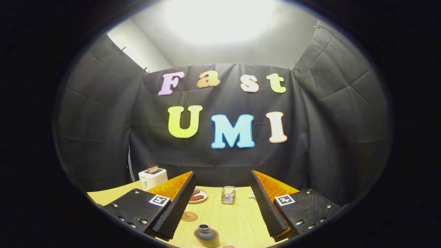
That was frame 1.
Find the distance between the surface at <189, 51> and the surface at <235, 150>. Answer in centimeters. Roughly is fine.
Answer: Estimated: 274 centimetres.
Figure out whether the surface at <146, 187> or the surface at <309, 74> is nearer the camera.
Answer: Closer: the surface at <146, 187>
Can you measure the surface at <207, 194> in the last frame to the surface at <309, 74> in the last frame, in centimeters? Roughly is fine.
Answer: Roughly 134 centimetres.
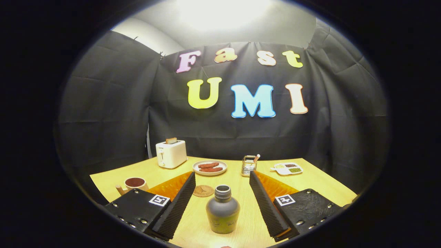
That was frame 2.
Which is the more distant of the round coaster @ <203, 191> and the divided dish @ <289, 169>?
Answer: The divided dish sits farther back.
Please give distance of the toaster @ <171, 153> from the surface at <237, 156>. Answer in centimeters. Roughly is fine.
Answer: 48 centimetres or so.
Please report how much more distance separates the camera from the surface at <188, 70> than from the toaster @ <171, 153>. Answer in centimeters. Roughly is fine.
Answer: Roughly 40 centimetres.
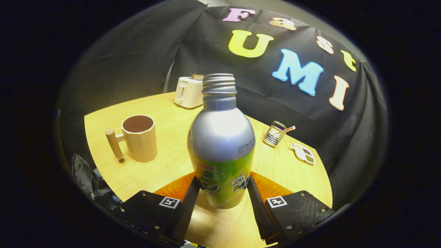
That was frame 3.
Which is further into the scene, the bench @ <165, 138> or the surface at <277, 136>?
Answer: The surface at <277, 136>, I'd say.
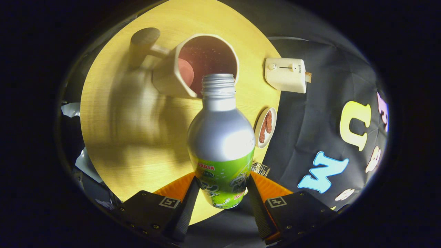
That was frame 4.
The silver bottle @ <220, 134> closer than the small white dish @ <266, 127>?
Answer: Yes.
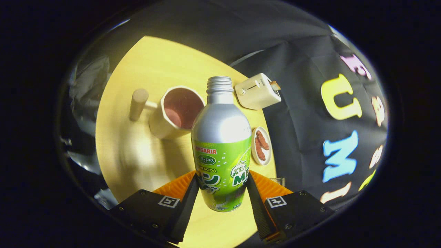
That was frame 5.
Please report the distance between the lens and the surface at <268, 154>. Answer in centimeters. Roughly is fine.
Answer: That's 53 centimetres.
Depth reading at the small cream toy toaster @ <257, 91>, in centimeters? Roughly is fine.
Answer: Approximately 43 centimetres.
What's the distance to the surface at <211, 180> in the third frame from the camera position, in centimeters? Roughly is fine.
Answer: About 10 centimetres from the camera.
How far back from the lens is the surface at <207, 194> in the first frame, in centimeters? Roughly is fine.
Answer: 56 centimetres.
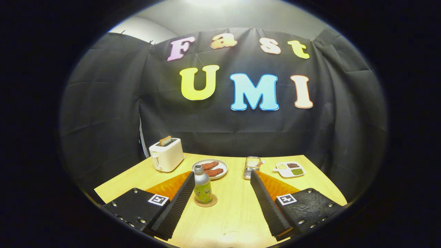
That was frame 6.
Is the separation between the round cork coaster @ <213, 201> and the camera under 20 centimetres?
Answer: No.
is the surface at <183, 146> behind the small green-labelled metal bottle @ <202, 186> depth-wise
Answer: Yes.
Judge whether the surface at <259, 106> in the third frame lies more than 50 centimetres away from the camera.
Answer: Yes.
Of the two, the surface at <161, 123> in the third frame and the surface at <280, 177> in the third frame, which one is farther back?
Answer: That would be the surface at <161, 123> in the third frame.
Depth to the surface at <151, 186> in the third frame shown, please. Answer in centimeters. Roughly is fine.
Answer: Approximately 19 centimetres.
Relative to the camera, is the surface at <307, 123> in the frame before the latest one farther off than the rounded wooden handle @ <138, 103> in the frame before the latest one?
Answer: Yes.
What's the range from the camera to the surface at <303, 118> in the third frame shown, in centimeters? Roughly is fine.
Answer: 64 centimetres, roughly.
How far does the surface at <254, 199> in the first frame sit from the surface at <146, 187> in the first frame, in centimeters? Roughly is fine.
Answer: Just about 65 centimetres.
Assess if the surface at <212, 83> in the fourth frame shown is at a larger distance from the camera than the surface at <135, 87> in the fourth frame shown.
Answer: No.
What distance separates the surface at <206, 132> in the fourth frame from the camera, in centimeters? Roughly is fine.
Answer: Close to 8 centimetres.
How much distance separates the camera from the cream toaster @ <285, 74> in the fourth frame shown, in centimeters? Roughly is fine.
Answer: Looks like 31 centimetres.
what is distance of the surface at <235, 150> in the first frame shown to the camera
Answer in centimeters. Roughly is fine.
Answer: About 84 centimetres from the camera.
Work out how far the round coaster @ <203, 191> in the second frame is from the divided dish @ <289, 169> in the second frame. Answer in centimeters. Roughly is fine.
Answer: I get 45 centimetres.
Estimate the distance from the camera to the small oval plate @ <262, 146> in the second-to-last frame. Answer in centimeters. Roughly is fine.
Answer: That's 50 centimetres.
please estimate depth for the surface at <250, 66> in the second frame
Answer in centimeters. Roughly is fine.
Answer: Approximately 83 centimetres.
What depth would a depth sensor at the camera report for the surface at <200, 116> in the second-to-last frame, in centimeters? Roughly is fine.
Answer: Looks like 10 centimetres.
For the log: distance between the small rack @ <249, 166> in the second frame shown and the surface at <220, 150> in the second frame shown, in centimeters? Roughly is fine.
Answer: Approximately 39 centimetres.
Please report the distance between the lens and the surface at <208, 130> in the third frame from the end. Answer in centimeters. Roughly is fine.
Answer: The depth is 8 centimetres.
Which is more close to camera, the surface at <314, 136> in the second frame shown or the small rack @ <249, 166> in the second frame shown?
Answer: The small rack @ <249, 166> in the second frame shown sits closer.
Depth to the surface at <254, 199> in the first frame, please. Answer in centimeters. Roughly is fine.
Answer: Roughly 51 centimetres.
